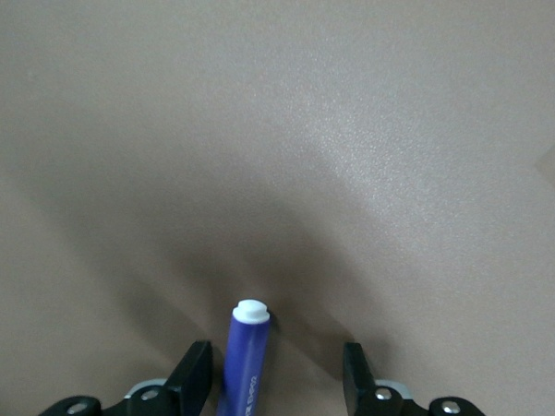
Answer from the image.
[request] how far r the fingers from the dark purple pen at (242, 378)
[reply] 2.7 centimeters
